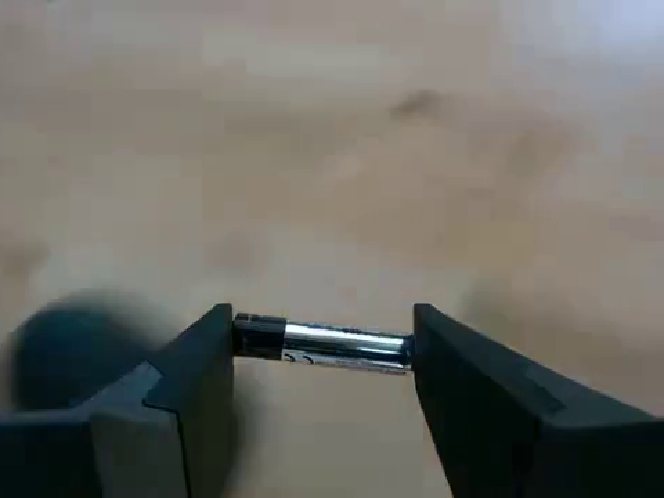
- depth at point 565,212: 18.2 centimeters.
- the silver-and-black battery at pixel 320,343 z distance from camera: 10.9 centimeters.
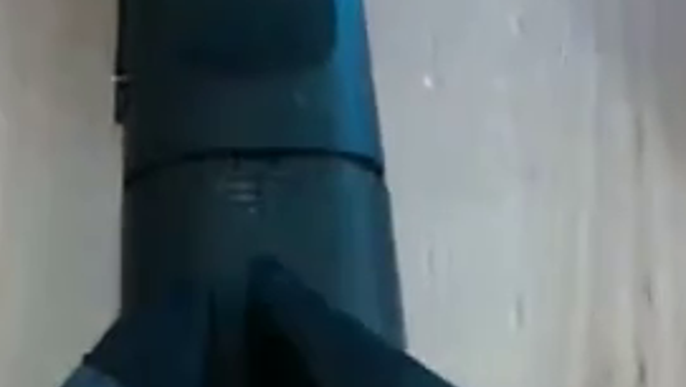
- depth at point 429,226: 14.3 centimeters.
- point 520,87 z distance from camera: 15.7 centimeters.
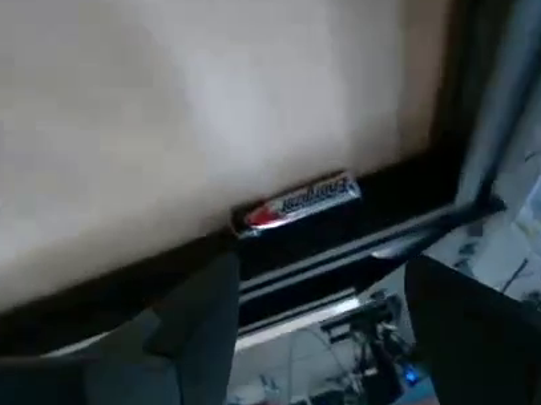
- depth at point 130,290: 15.7 centimeters.
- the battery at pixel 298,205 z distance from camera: 14.4 centimeters.
